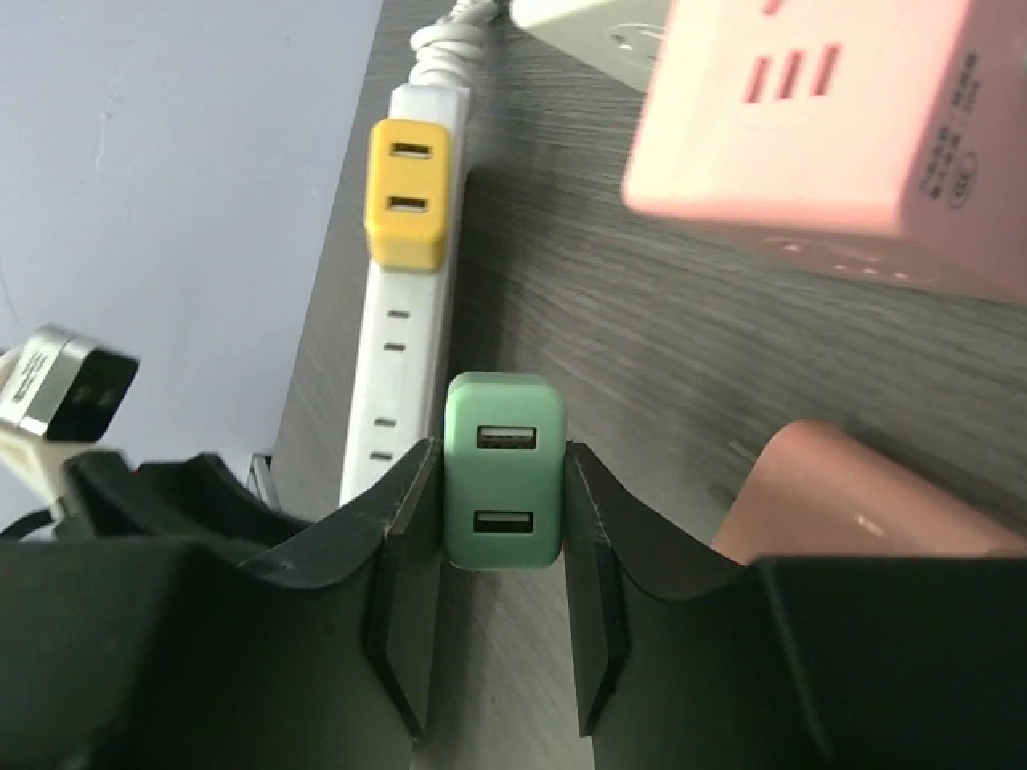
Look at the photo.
Input: If a person has spotted the power strip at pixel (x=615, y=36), is looking rightward in the picture the right advice for finding the yellow plug at pixel (x=408, y=167)?
[A] yes
[B] no
Output: [B]
Input: From the camera's view, which side of the yellow plug at pixel (x=408, y=167) should you push, left or right, to slide it away from the power strip?
[A] right
[B] left
Output: [A]
Input: Would an on-camera flash light the yellow plug at pixel (x=408, y=167) more strongly than the plugged-in green plug at pixel (x=504, y=448)?
[A] yes
[B] no
Output: [B]
Input: Discarding the one that sits lower in the picture, which of the plugged-in green plug at pixel (x=504, y=448) or the yellow plug at pixel (x=408, y=167) is kept?
[A] the yellow plug
[B] the plugged-in green plug
Output: [A]
